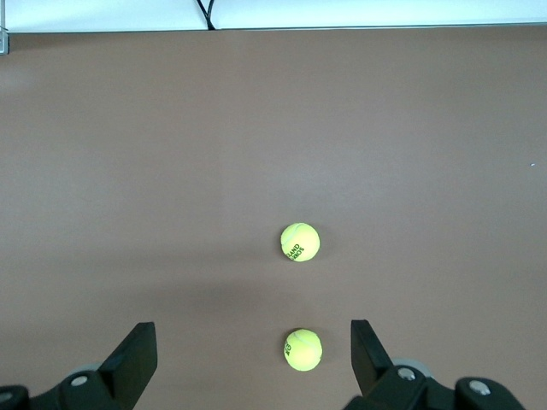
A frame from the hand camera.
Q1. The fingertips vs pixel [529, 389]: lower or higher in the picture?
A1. higher

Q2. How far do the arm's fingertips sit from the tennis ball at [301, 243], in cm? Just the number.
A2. 40.0

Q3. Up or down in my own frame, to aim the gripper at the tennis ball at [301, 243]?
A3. down

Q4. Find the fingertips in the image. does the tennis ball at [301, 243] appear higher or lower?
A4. higher

